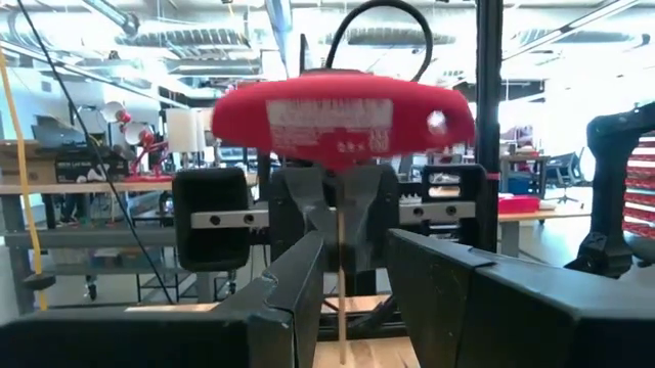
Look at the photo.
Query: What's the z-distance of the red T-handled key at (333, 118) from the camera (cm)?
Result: 9.4
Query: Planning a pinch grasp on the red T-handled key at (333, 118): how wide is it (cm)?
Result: 2.9
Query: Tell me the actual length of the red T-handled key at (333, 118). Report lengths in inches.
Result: 2.9
